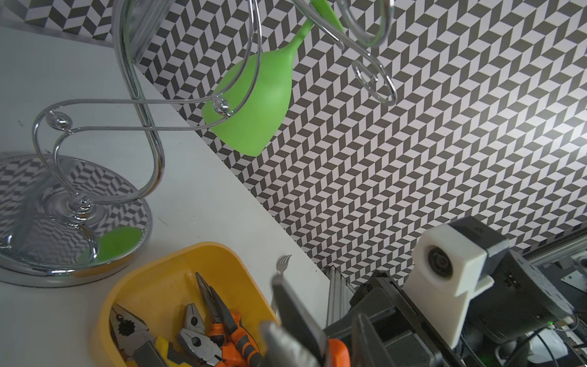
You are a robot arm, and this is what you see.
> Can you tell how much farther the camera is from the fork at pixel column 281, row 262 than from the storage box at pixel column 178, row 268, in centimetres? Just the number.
18.5
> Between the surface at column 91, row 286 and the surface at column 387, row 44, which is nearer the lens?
surface at column 91, row 286
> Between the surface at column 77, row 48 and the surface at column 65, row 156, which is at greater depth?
surface at column 77, row 48
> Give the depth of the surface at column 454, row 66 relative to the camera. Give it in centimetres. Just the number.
43.6
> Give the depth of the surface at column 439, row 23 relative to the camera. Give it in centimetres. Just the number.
41.8
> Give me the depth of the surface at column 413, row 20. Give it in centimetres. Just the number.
42.5
